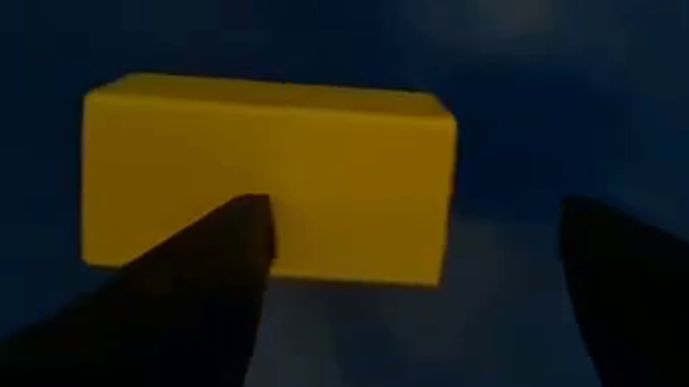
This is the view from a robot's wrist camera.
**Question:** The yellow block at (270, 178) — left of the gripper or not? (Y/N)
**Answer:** Y

